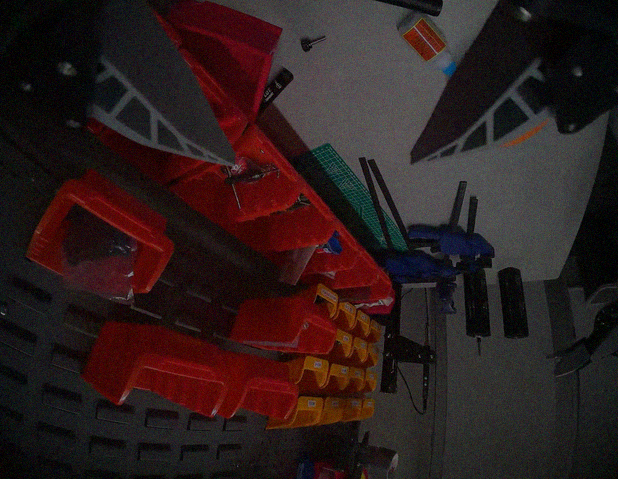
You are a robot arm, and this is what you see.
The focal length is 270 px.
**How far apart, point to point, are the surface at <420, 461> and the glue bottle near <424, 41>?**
About 239.7 cm.

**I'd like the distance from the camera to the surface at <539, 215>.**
About 48.7 cm.

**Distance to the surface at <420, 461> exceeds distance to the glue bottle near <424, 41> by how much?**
About 138.6 cm.

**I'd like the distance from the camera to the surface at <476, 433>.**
About 165.4 cm.

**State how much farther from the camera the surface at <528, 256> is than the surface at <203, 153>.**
About 53.9 cm.

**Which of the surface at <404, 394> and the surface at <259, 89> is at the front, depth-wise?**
The surface at <259, 89>.

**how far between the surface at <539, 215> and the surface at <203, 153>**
About 66.1 cm.

